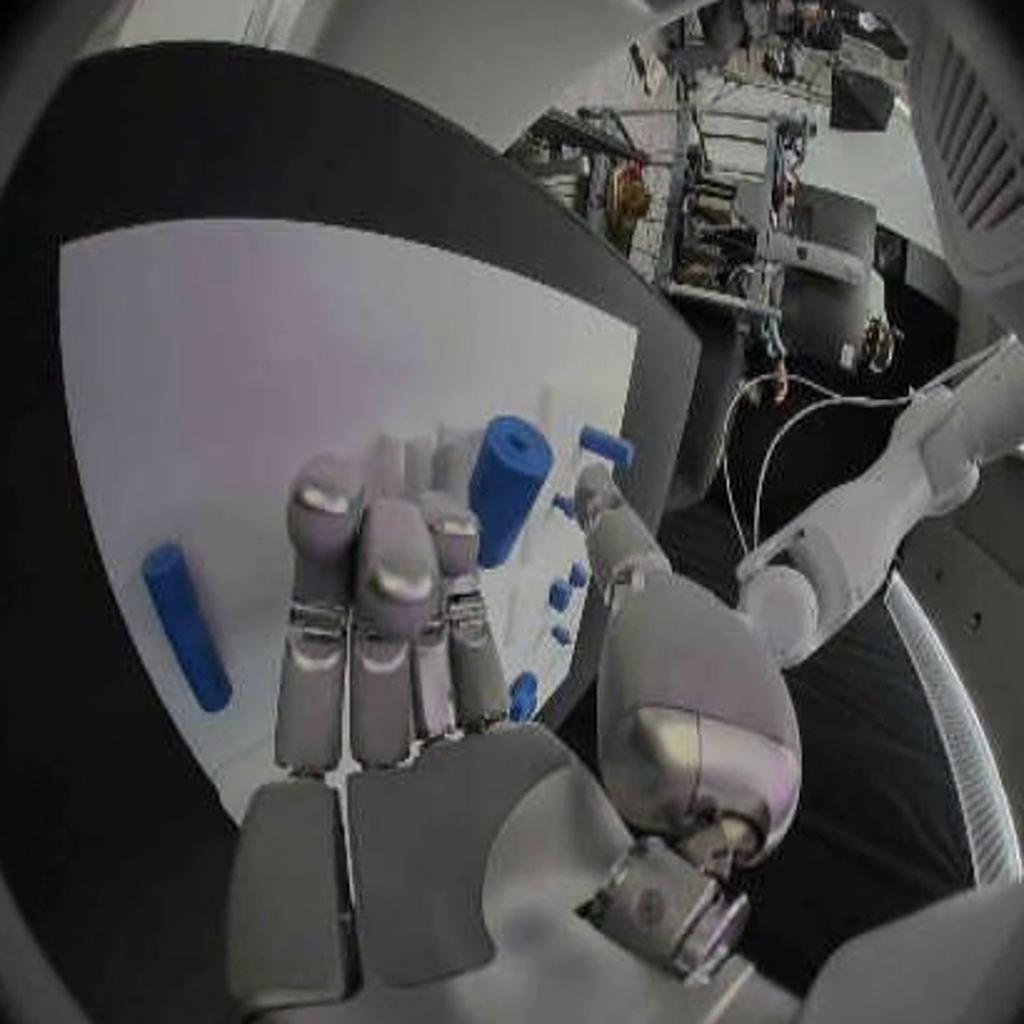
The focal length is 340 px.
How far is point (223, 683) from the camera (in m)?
0.089
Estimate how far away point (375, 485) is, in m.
0.139
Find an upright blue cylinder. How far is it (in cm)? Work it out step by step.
Pixel: (508, 485)
Endpoints: (473, 478), (534, 508)
Span in pixels = √((534 − 473)² + (508 − 478)²) = 68 px
Real span ≈ 3.2 cm
Distance from the camera = focal length × real span / span in pixels = 340 × 3.2 / 68 = 16.0 cm
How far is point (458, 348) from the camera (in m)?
0.150
